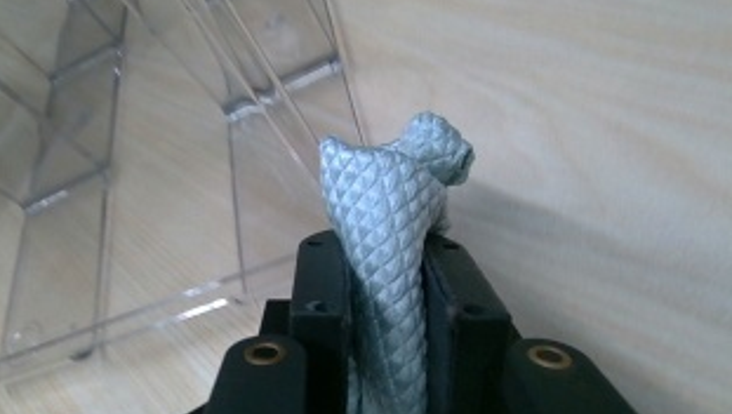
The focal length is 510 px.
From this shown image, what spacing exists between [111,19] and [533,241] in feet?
0.809

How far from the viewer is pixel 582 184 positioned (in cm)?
13.5

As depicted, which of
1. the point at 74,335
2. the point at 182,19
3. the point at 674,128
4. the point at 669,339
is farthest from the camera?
the point at 182,19

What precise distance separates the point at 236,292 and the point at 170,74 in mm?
120

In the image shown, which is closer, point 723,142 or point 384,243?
point 384,243

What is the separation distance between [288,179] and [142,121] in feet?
0.282

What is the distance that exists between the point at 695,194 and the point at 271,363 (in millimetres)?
110

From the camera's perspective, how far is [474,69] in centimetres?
16.6

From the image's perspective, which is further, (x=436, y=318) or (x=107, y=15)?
(x=107, y=15)

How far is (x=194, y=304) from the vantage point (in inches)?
6.09

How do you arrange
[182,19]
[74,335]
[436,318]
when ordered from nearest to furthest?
[436,318], [74,335], [182,19]

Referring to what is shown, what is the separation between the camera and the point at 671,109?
0.138m

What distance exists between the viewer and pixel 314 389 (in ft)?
0.236

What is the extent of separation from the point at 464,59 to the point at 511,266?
0.243 ft

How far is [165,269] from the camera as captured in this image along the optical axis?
0.165 metres

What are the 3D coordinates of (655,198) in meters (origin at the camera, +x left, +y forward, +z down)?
(-0.069, 0.127, -0.002)

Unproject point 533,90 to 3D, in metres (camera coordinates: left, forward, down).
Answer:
(-0.048, 0.155, -0.034)

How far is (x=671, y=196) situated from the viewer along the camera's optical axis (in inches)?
4.97

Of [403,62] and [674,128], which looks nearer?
[674,128]

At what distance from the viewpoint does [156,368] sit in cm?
14.7

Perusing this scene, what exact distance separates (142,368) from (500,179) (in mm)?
119

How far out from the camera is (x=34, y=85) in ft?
0.851

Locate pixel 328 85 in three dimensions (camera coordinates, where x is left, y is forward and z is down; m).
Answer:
(0.014, 0.185, -0.043)
